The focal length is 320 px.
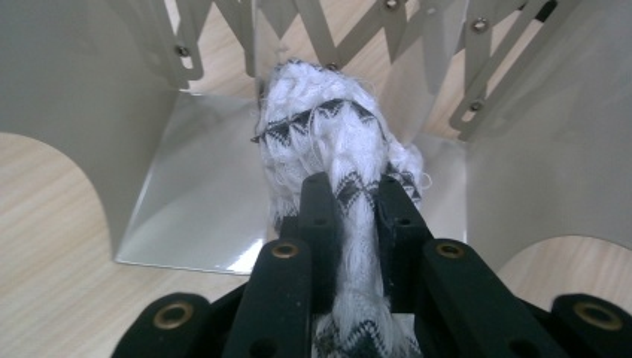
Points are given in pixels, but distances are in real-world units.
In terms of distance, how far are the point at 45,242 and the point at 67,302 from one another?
0.130 ft

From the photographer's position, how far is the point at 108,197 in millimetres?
188

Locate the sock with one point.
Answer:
[328,134]

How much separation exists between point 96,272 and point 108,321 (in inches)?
1.14

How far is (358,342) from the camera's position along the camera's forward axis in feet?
0.235

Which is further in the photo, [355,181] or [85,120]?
[85,120]

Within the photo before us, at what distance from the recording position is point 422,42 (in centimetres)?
18.3

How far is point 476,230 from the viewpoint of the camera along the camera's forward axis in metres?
0.225

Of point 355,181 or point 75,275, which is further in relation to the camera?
point 75,275

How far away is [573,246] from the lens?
0.231 meters

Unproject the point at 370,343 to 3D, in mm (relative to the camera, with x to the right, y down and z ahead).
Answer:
(12, 37, 72)

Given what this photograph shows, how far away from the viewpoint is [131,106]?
0.649 feet

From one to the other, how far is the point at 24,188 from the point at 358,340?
0.230 metres

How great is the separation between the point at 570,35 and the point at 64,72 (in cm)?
25.9

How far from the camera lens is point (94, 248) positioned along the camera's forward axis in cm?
18.7

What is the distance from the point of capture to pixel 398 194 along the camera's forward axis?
9.2cm

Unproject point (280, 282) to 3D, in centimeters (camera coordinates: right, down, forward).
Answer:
(-0.7, 2.0, 6.2)

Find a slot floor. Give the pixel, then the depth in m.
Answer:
(201, 202), 0.209 m

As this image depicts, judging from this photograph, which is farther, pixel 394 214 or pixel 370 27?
pixel 370 27
